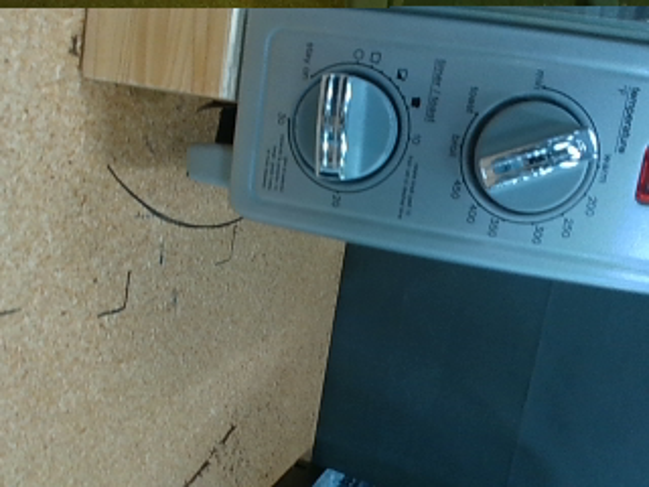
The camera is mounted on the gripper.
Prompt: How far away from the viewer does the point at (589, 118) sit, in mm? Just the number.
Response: 198

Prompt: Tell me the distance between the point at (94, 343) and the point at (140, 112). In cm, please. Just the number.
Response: 11

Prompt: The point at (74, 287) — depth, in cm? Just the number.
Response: 27

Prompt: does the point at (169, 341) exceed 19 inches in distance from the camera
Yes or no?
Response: no

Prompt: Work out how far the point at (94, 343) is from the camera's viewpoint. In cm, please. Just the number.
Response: 29

